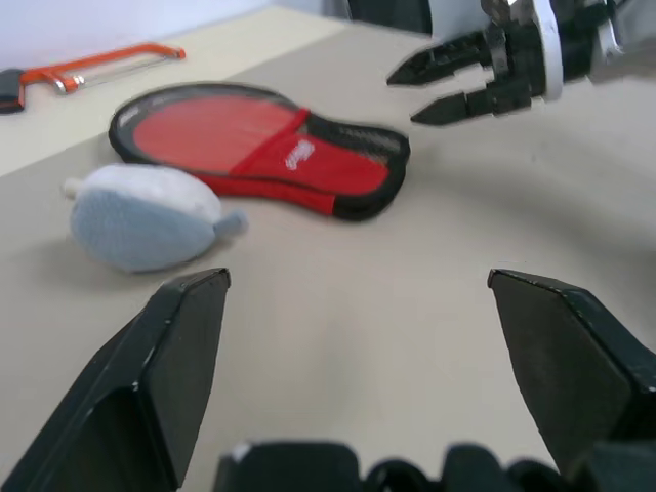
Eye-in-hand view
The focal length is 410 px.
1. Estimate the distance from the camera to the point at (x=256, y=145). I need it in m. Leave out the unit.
0.372
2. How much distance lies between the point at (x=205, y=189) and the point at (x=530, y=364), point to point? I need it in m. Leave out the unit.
0.223
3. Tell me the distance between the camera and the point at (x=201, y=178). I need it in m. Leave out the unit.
0.325
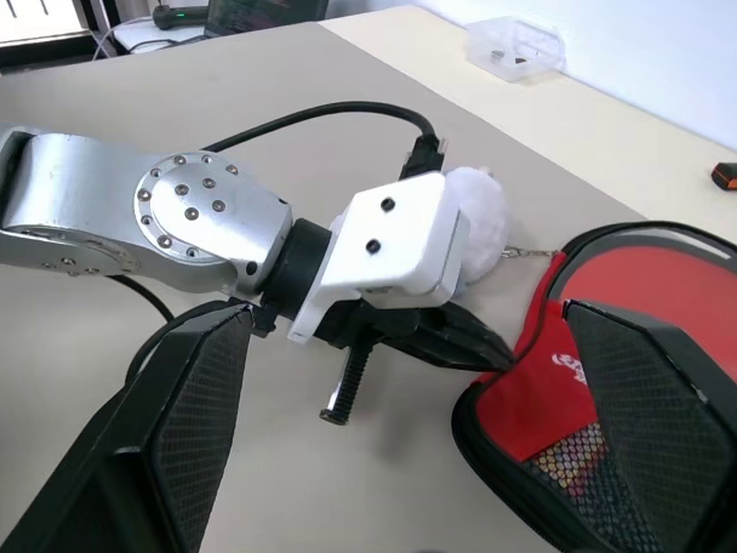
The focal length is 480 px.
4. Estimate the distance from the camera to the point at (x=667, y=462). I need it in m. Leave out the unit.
0.071
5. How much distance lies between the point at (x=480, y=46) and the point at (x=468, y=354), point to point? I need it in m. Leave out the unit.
0.634
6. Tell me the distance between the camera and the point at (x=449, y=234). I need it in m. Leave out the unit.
0.174
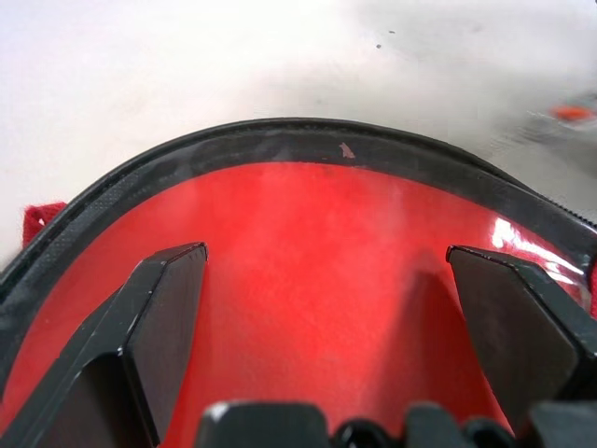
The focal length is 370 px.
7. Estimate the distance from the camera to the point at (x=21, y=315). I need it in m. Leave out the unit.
0.090
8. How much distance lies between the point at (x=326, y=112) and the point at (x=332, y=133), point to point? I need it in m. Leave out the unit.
0.025
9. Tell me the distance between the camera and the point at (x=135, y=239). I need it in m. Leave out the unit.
0.105
